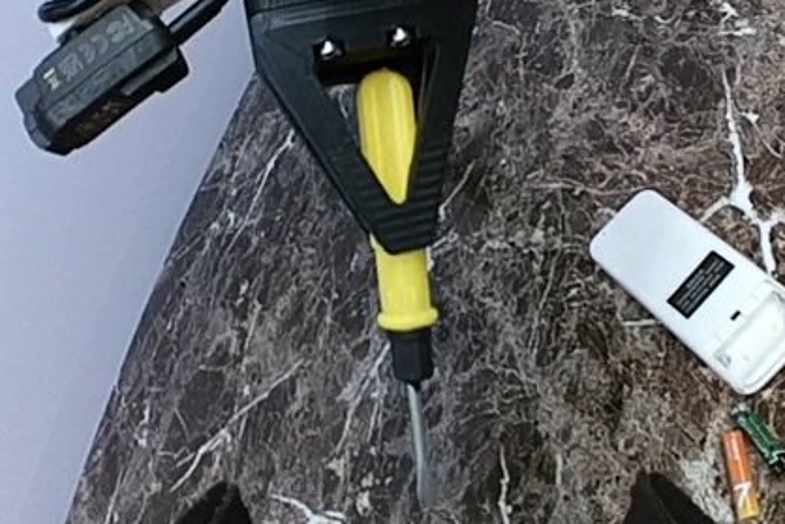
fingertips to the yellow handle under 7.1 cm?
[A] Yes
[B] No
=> [B]
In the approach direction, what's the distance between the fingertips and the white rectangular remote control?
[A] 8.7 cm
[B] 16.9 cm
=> [B]
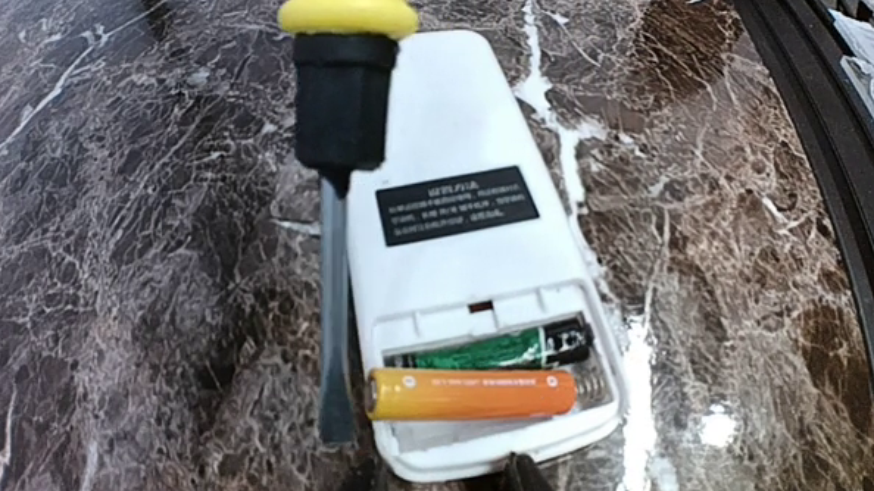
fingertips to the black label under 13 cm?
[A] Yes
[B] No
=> [A]
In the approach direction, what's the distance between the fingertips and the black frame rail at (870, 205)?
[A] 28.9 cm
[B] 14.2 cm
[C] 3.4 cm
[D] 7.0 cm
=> [D]
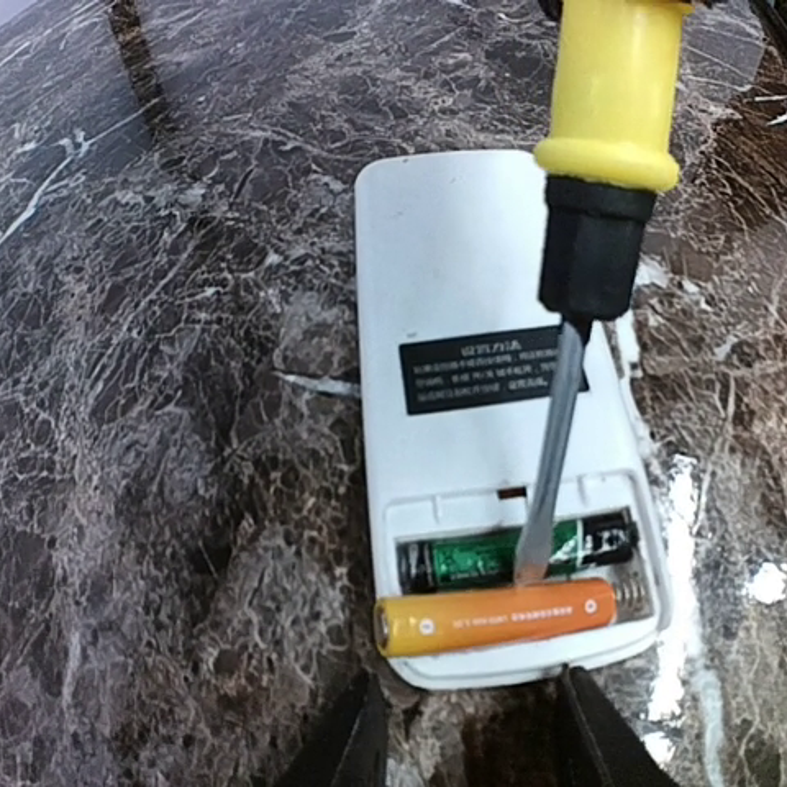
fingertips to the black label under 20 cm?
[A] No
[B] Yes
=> [B]
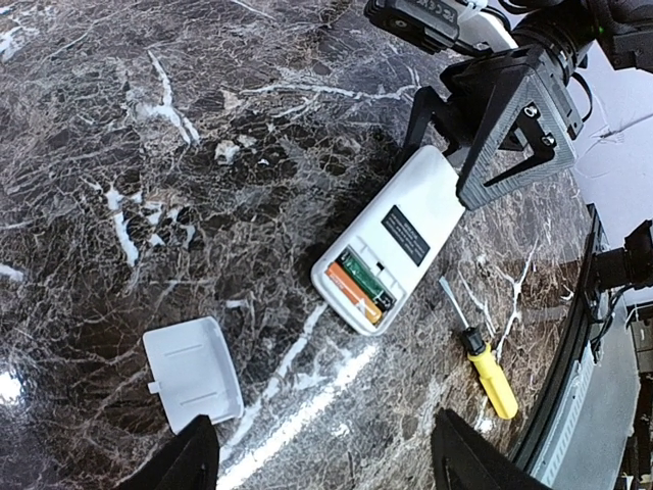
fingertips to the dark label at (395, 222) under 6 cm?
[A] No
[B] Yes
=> [A]
